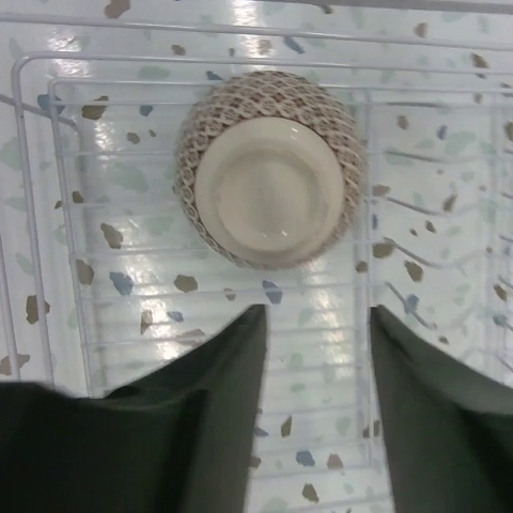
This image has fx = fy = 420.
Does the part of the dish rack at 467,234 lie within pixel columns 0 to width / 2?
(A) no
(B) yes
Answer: A
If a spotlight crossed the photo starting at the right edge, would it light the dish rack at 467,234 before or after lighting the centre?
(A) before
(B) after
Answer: A
